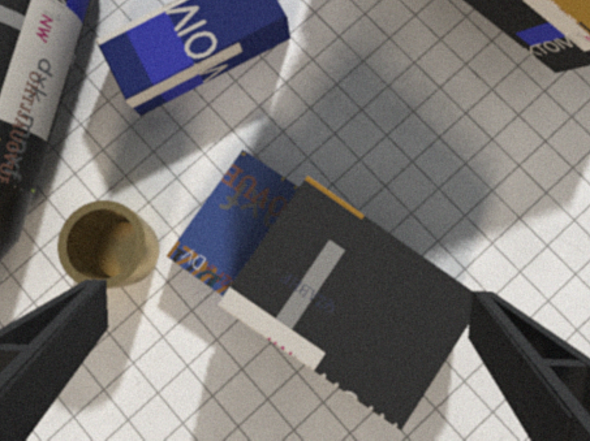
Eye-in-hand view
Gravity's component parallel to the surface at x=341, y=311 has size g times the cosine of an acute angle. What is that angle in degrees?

81 degrees

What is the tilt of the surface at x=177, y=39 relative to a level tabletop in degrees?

0 degrees

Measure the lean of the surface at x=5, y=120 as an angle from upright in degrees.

33 degrees

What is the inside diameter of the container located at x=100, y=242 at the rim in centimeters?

2.6 centimetres

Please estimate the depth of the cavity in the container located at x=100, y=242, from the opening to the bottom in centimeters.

2.3 centimetres

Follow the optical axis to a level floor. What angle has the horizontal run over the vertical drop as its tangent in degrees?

9 degrees

